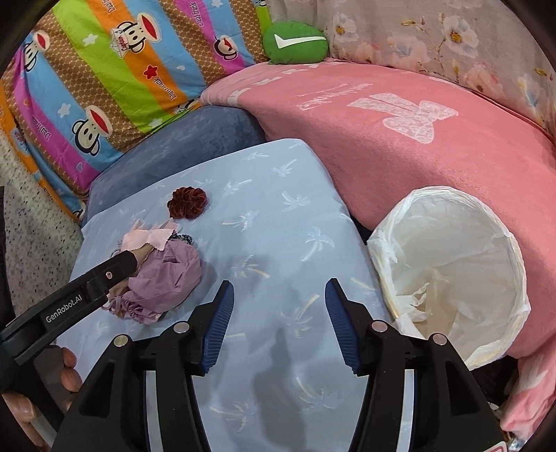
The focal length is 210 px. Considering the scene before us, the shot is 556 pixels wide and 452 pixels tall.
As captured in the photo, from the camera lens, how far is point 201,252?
0.982 feet

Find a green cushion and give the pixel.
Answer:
(295, 42)

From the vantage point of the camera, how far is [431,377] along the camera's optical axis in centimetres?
5.0

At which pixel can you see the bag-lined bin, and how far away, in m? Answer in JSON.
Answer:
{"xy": [451, 216], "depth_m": 0.264}

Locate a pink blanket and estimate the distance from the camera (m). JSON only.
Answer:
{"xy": [382, 146], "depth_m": 0.327}

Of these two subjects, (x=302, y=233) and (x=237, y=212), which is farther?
(x=237, y=212)

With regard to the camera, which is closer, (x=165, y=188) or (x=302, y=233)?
(x=302, y=233)

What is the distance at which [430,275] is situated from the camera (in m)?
0.350

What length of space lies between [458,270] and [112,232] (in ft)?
2.460

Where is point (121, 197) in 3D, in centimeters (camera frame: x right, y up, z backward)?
(-49.4, 11.5, -53.7)

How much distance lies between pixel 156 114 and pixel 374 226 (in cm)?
98.4

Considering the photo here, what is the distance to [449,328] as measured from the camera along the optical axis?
284 millimetres

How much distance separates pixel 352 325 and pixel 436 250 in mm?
354

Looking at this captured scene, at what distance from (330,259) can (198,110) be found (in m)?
0.956

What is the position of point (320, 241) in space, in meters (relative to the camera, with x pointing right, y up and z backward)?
(0.051, -0.009, -0.269)

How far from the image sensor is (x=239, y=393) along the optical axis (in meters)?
0.174

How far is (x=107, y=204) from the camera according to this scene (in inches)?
20.49

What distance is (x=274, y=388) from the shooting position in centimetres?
17.3

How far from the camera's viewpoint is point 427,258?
13.48 inches

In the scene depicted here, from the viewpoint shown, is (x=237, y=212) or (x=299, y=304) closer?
(x=299, y=304)
